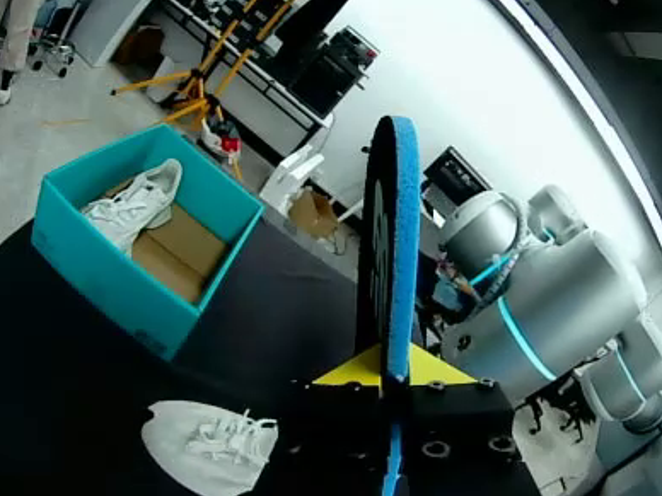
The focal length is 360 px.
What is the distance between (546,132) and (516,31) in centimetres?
102.3

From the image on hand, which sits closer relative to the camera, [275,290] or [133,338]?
[133,338]

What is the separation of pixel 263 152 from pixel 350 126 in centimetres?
83.6

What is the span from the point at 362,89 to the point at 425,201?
1101mm

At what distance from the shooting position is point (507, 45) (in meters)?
2.519

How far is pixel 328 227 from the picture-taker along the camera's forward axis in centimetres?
276.8

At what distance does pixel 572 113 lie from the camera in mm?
2731

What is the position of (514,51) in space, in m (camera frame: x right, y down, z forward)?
(1.577, -1.739, 2.543)

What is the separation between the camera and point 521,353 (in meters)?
0.259

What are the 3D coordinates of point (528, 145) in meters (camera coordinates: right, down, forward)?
(1.837, -0.951, 2.924)

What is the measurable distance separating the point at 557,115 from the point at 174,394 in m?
3.596

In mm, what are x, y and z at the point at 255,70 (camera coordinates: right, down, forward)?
(-635, -1328, 2498)

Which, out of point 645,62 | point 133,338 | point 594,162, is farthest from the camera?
point 594,162

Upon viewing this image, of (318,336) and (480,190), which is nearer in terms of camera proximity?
(318,336)

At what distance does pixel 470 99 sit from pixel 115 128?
283.7 centimetres

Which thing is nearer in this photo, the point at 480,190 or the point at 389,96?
the point at 389,96

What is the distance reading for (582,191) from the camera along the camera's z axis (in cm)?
307.6

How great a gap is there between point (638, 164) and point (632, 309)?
11.911 ft

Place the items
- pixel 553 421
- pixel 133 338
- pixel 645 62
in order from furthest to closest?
pixel 553 421, pixel 645 62, pixel 133 338

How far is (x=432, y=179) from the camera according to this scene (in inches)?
120.72

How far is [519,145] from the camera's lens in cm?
293.2

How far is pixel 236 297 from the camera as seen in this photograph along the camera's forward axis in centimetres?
72.5

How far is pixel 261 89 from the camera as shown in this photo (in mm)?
2933
